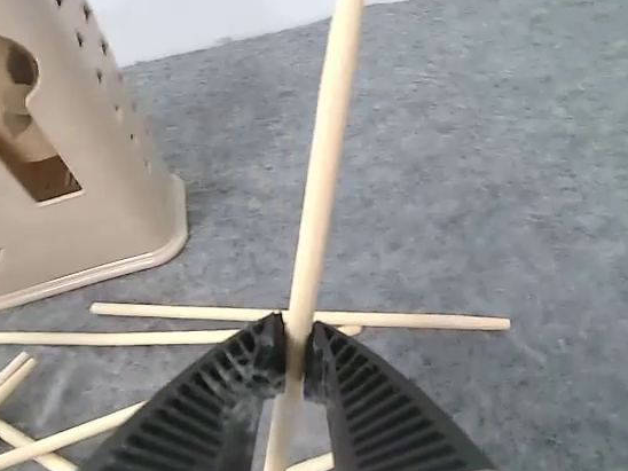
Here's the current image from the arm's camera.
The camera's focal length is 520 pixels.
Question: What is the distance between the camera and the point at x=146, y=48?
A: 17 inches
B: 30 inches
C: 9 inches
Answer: A

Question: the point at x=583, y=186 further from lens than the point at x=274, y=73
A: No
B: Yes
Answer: A

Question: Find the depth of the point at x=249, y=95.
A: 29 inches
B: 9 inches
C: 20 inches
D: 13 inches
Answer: D

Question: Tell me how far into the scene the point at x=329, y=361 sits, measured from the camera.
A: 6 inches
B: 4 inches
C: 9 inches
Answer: B

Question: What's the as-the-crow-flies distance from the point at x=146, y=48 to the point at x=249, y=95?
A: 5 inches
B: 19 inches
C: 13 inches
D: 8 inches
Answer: A

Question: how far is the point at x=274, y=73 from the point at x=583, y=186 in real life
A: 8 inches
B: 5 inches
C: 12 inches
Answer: A

